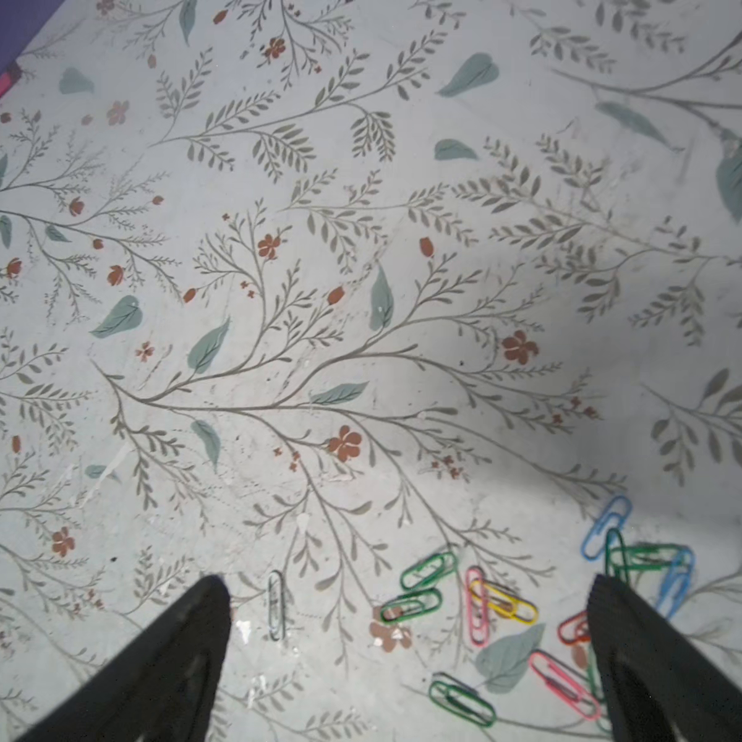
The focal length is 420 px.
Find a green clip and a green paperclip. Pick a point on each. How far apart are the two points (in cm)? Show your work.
Green clip: pixel (451, 697), depth ≈ 17.0 cm
Green paperclip: pixel (438, 565), depth ≈ 17.9 cm
Difference across the image ≈ 4.6 cm
Depth difference = 17.9 - 17.0 = 0.9 cm
Distance = √(difference across the image² + depth difference²) = √(4.6² + 0.9²) = 4.7 cm
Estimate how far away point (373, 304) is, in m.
0.203
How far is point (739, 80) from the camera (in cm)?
18.3
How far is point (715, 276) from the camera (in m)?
0.174
